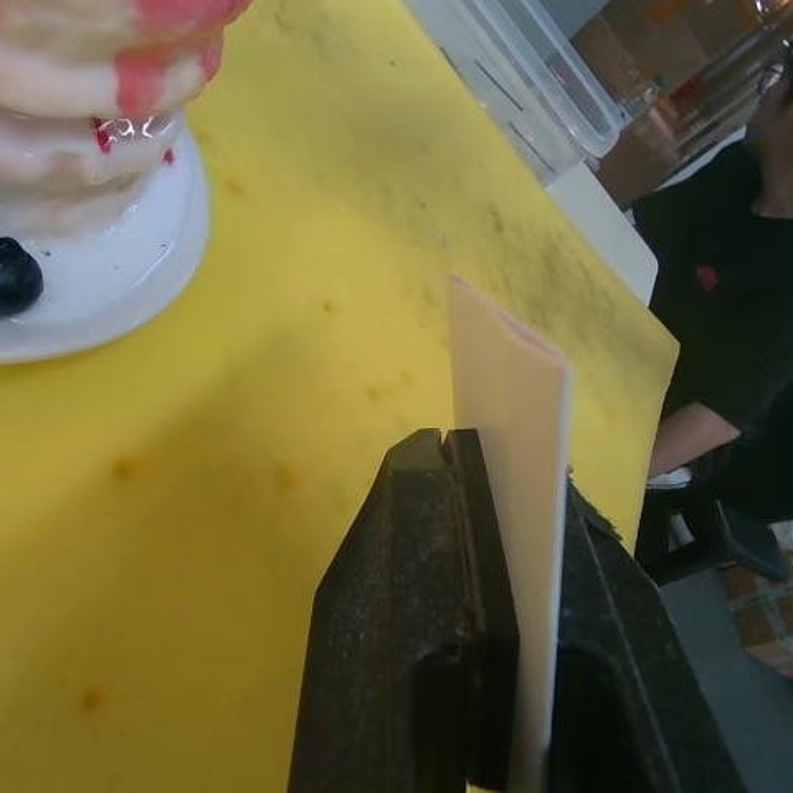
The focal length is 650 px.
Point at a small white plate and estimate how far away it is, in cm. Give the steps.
Location: (114, 276)
Edges: (30, 239), (96, 344)
Size in pixels = √((96 - 30)² + (344 - 239)²) = 124 px
Physical size ≈ 2.0 cm
Distance = focal length × physical size / size in pixels = 650 × 2.0 / 124 = 10.5 cm
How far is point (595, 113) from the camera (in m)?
0.423
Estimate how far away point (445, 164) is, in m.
0.273
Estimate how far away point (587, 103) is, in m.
0.425
